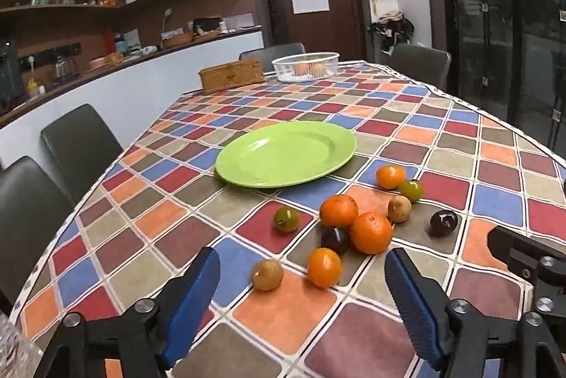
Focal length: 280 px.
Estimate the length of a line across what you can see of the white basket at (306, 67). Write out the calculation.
Real span ~ 23.5 cm
Opposite edges: (274, 71), (338, 63)
Span in the image = sqrt((338 - 274)**2 + (71 - 63)**2) = 64 px
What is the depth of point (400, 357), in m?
0.157
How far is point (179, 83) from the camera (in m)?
1.905
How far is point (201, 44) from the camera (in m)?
1.796
